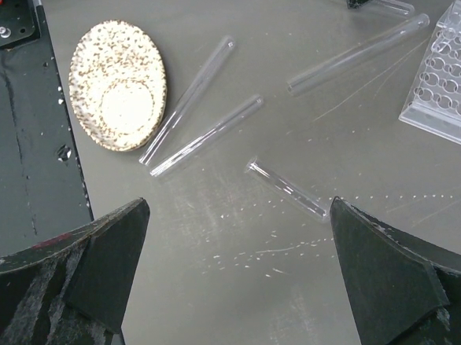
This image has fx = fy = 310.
### In terms of the image's left and right, which way does the round speckled disc go to reach the test tube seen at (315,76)?
right

### Would moving the gripper ahead by 10 cm carry its fingertips past the test tube?
no

### If the gripper were moved 50 cm forward, would its fingertips stop short of the round speckled disc?
no

